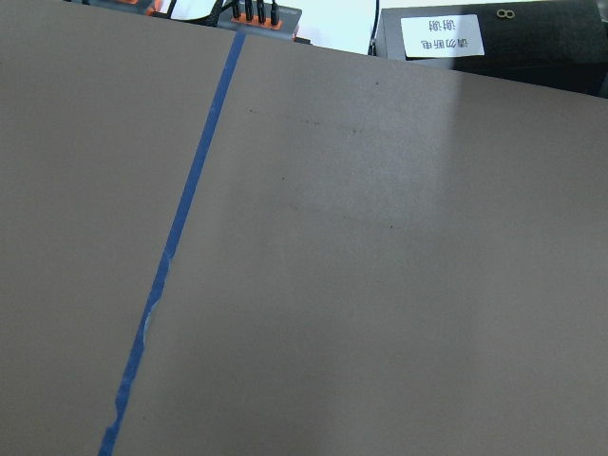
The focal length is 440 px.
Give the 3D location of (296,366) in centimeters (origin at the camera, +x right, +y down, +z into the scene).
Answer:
(-0.6, 10.8, 34.0)

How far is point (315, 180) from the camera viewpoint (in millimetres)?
379

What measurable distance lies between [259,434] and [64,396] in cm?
15.3

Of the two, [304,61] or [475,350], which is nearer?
[475,350]

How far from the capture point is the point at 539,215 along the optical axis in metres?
0.369

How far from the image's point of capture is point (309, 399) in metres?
0.333

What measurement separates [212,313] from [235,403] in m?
0.071

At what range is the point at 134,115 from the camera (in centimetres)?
39.8

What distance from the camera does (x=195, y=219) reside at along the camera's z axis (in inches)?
14.62

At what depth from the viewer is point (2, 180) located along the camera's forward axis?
0.383 metres

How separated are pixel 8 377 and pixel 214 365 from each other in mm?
161

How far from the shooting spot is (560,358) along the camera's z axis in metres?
0.338

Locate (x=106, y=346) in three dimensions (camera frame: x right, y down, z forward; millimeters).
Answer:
(-156, 94, 345)

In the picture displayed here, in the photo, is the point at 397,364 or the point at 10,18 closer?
the point at 397,364

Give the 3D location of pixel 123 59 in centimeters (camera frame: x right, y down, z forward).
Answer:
(-17.2, -15.7, 41.3)

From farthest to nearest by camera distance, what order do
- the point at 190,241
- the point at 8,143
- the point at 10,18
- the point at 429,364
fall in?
the point at 10,18
the point at 8,143
the point at 190,241
the point at 429,364

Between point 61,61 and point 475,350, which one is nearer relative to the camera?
point 475,350

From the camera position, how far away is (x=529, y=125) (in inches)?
15.39

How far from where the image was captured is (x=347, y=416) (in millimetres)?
329

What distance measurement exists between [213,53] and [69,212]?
193 millimetres

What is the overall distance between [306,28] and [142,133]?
26.2 centimetres

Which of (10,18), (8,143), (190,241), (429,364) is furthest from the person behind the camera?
(10,18)

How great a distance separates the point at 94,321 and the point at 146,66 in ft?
0.771
